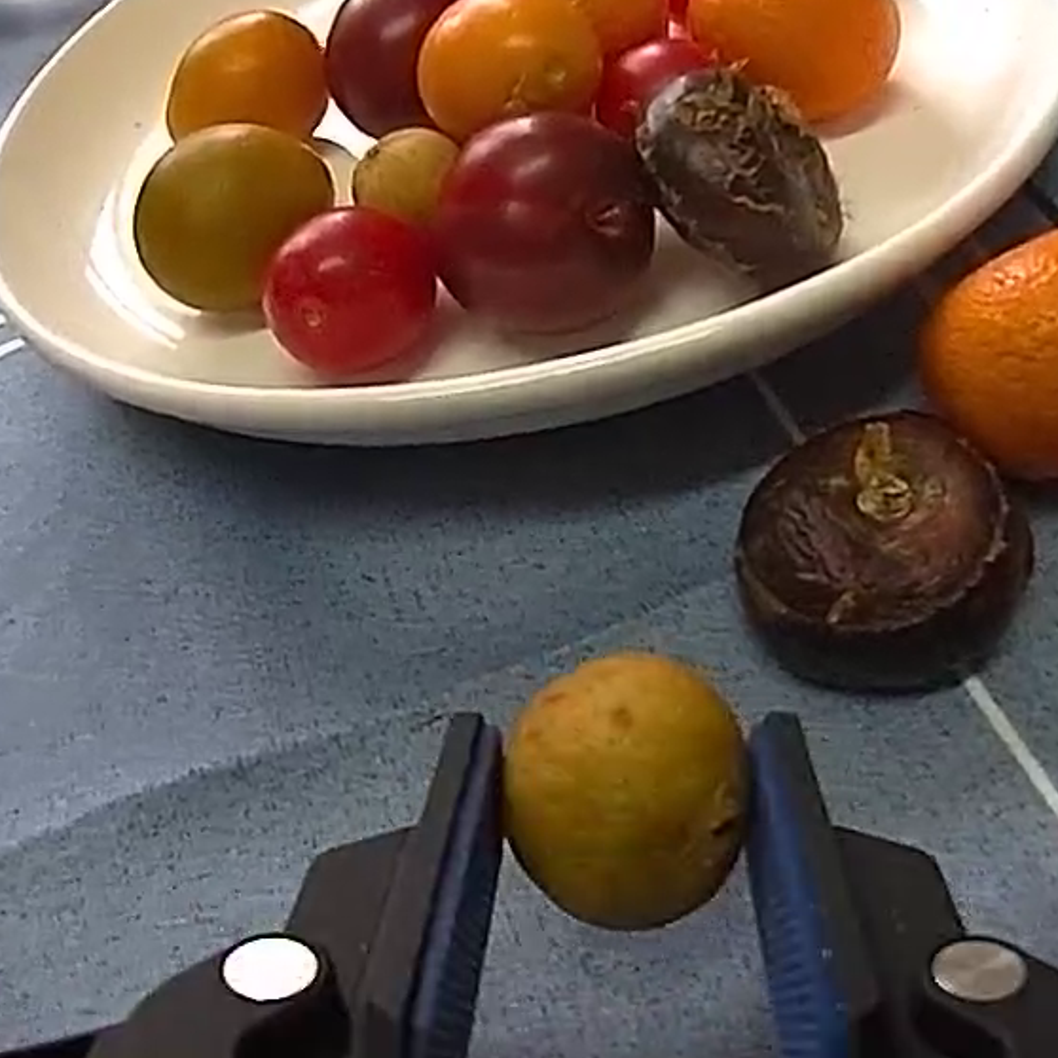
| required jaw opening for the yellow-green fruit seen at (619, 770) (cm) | 2.3 |
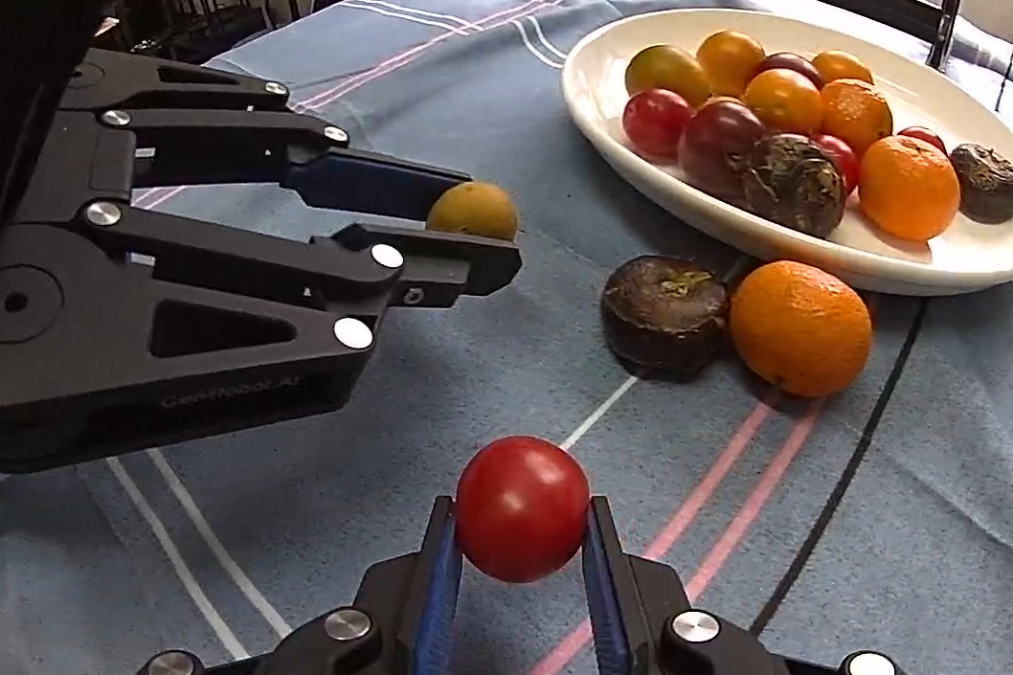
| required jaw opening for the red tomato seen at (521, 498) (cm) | 2.5 |
